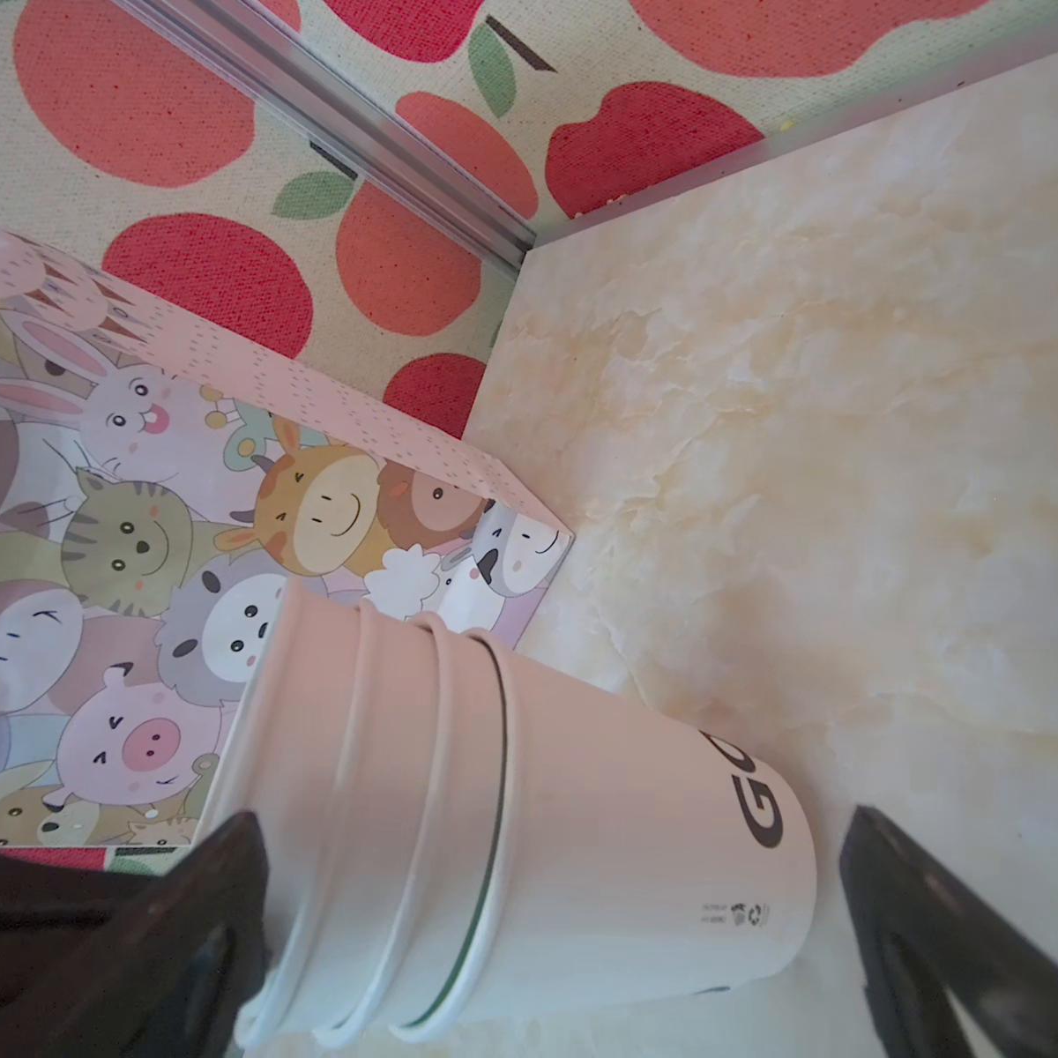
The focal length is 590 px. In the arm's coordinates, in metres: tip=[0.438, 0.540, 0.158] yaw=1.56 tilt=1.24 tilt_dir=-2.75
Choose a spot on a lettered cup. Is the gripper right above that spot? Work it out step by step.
Lettered cup: pixel (658, 843)
Going straight down, the gripper lands at: (904, 872)
Error right in the image ≈ -0.024 m
Error up in the image ≈ 0.005 m
Image right, in the arm's axes = (cos(yaw), sin(yaw)) = (cos(1.56), sin(1.56)) = (0.011, 1.000)
Image up, in the arm's axes = (-sin(yaw), cos(yaw)) = (-1.000, 0.011)
Move = error right · image right + error up · image up = -0.024 · (0.011, 1.000) + 0.005 · (-1.000, 0.011) = (-0.005, -0.024) m
New position = tip + move = (0.438, 0.540) + (-0.005, -0.024) = (0.433, 0.516) m
Length of the move = √((-0.005)² + (-0.024)²) = 0.025 m
Lined up (within 0.02 m)? 0.025 ≥ 0.02, so no
